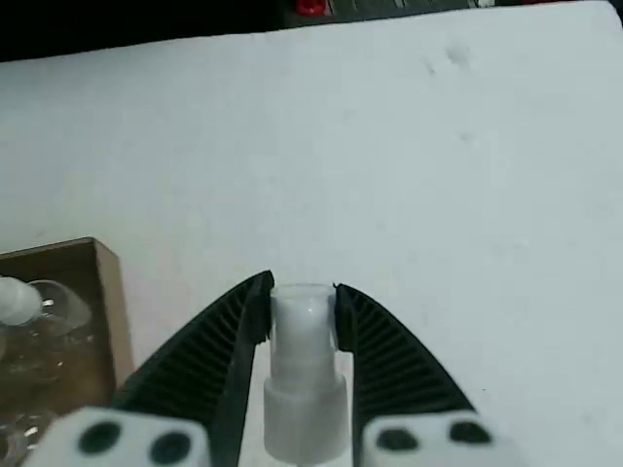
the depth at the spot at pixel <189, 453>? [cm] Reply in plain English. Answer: The spot at pixel <189, 453> sits about 7.2 centimeters away.
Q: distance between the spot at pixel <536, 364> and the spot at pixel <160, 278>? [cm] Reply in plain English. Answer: roughly 31.6 centimeters
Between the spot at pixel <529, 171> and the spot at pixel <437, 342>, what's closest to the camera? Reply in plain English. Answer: The spot at pixel <437, 342> is closer to the camera.
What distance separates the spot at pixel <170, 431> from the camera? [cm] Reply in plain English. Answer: It's about 7.5 centimeters away.
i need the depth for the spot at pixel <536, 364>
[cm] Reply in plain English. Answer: I'd say 35.7 centimeters.
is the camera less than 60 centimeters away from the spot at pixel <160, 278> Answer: yes
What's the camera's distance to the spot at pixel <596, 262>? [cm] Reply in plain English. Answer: Its depth is about 39.1 centimeters.
